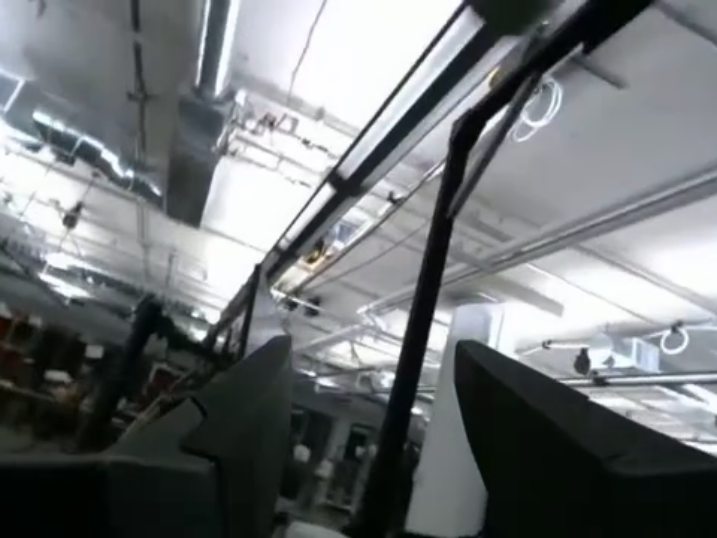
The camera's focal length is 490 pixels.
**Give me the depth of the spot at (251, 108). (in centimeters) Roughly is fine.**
262

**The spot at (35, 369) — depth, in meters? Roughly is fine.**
3.95

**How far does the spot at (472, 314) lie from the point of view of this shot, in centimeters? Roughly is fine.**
376

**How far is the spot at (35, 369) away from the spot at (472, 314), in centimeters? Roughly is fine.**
368

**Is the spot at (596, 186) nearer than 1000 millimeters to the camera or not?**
no

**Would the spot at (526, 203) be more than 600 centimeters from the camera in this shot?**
no

